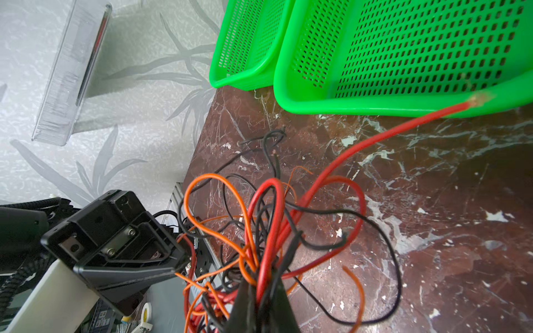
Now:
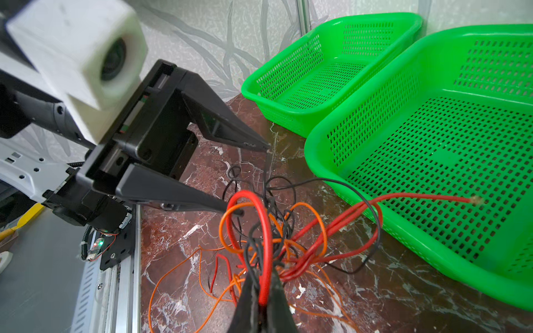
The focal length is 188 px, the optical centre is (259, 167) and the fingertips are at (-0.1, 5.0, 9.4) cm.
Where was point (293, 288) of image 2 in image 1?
[332, 216]
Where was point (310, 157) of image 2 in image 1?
[282, 103]
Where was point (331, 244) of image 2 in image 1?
[349, 161]
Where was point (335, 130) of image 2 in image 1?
[296, 58]
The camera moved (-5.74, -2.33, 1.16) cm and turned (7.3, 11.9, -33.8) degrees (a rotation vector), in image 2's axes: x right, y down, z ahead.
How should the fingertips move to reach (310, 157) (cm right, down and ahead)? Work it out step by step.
Match in image 1: (282, 103)
Lens distortion: small
Corrected for the turn = (282, 103) rotated by (-7.3, -11.9, 33.8) degrees = (268, 140)
Shift in x = 268 - 310 = -42 px
Pixels from centre = 268 - 259 = 9 px
Depth = (focal length * move right - pixels from centre * move ahead) / shift = (188 * (-5.74) - 9 * 1.16) / (-42) = (-1079.12 - 10.44) / (-42) = -1089.56 / (-42) = 25.9 cm
Right of the camera = (x - centre x) * depth / focal length = (310 - 259) * 25.9 / 188 = 7.0 cm
Down from the camera = (y - centre y) * depth / focal length = (157 - 167) * 25.9 / 188 = -1.4 cm
Offset = (right, down, depth) - fingertips = (7.0, -1.4, 25.9) - (-0.1, 5.0, 9.4) = (7.1, -6.4, 16.5) cm
Is that point where the fingertips would close? no
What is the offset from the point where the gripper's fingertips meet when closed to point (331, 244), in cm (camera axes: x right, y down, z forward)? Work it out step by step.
Match in image 1: (349, 161)
Lens distortion: small
Corrected for the turn = (349, 161) rotated by (-7.3, -11.9, 33.8) degrees = (290, 221)
Shift in x = 290 - 331 = -41 px
Pixels from centre = 290 - 259 = 31 px
Depth = (focal length * move right - pixels from centre * move ahead) / shift = (188 * (-5.74) - 31 * 1.16) / (-41) = (-1079.12 - 35.96) / (-41) = -1115.08 / (-41) = 27.2 cm
Right of the camera ≈ 10.5 cm
Down from the camera ≈ 10.5 cm
Offset = (right, down, depth) - fingertips = (10.5, 10.5, 27.2) - (-0.1, 5.0, 9.4) = (10.6, 5.5, 17.8) cm
Is that point where the fingertips would close? no
